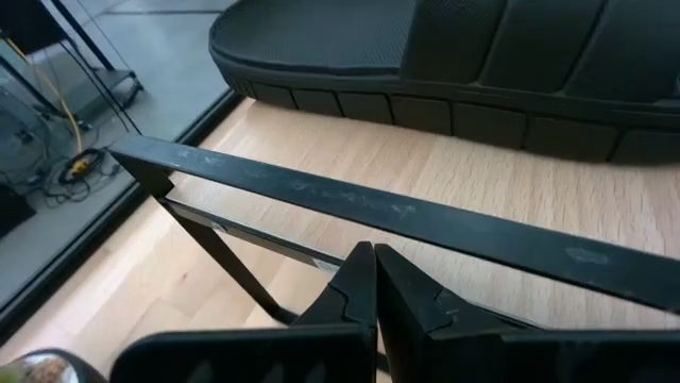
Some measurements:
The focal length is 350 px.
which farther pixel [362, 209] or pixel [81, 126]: pixel [81, 126]
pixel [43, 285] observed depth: 0.33 m
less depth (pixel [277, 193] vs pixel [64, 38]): pixel [277, 193]
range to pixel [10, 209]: 1.85 m
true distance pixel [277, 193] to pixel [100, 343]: 0.29 m
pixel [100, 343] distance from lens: 0.29 m
